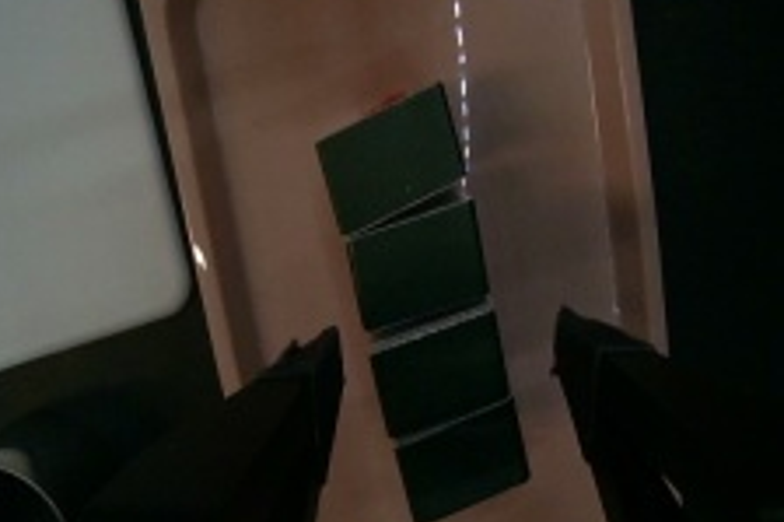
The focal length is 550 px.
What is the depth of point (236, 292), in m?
0.194
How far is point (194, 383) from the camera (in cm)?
20.2
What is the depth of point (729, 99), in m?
0.207
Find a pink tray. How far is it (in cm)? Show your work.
Position in the image: (533, 47)
Endpoints: (202, 291), (657, 238)
Apparent size = sqrt((657 - 202)^2 + (291 - 238)^2) = 458 px
Actual size: about 16.3 cm
Distance from the camera = focal length * actual size / apparent size = 550 * 16.3 / 458 = 19.6 cm
